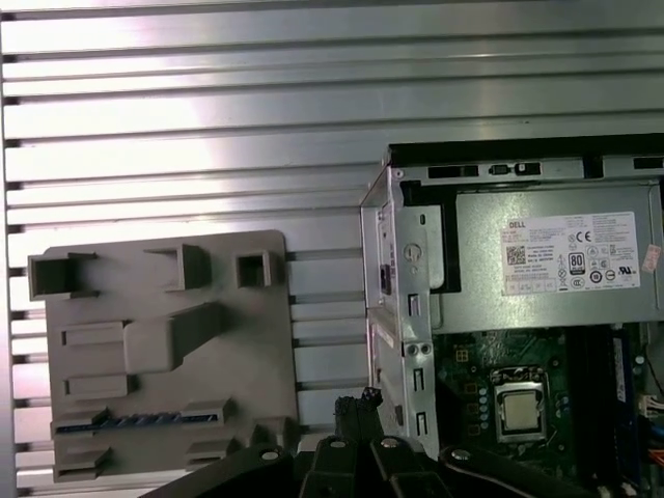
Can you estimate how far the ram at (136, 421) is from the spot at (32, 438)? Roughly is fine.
Around 108 mm
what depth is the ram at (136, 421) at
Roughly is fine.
Around 349 mm
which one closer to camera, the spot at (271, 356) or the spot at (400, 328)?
The spot at (400, 328)
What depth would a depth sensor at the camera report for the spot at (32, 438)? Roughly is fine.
Around 368 mm
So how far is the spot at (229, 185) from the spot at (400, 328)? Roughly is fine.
Around 237 mm
